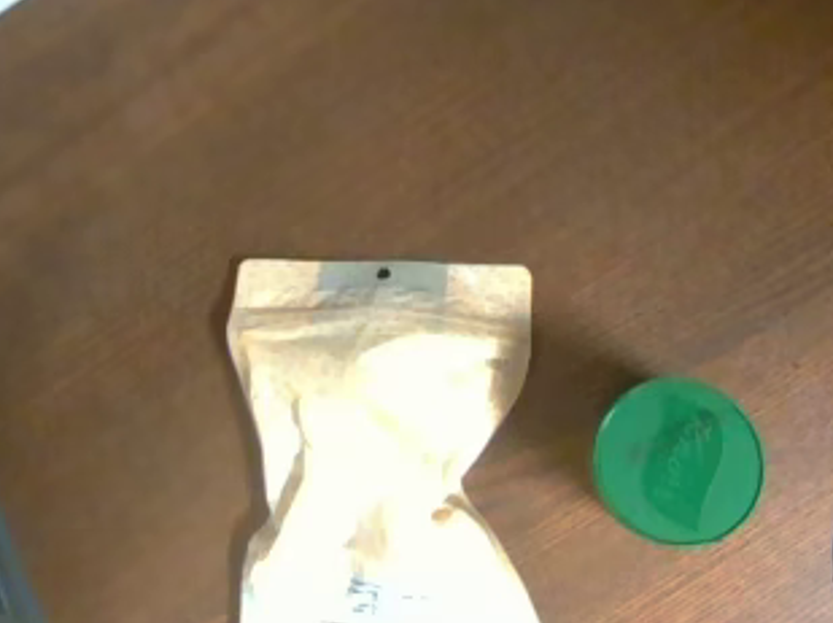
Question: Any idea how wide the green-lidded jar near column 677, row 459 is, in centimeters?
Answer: 6.4 cm

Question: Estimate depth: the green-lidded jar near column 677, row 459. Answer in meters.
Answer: 0.347 m

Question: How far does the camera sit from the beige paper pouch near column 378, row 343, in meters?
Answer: 0.431 m

